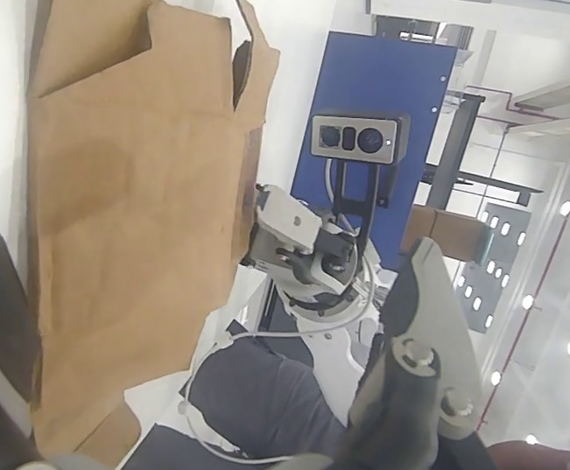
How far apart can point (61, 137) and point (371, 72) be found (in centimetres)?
68.0

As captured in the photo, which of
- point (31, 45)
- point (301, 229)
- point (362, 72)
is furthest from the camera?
point (362, 72)

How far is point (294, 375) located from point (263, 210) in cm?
69.1

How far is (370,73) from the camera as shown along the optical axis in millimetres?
724

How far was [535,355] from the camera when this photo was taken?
814.8 centimetres

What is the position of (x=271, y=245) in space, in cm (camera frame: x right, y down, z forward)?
(-1.0, 0.8, 31.9)

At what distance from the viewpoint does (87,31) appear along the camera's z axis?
12.3cm

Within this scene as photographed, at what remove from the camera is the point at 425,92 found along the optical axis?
0.72 meters

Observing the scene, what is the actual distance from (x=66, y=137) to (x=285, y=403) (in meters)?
0.83

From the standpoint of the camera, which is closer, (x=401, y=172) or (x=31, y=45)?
(x=31, y=45)

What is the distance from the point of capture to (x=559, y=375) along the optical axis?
743.8 centimetres

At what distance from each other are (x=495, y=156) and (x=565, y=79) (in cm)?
182.1

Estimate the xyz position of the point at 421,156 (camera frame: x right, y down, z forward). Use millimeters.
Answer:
(219, -129, 738)

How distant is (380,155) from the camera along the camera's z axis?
12.46 inches

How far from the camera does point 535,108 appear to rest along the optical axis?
959.3 centimetres

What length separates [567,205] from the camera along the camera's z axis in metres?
9.13

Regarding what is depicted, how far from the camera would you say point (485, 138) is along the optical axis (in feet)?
31.78

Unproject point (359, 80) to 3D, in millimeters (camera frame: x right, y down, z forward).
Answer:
(122, -256, 726)

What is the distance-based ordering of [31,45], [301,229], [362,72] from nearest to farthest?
[31,45], [301,229], [362,72]

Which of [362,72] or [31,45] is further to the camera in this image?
[362,72]

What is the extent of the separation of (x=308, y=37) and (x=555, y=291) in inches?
365.84

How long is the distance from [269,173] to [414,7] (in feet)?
23.00
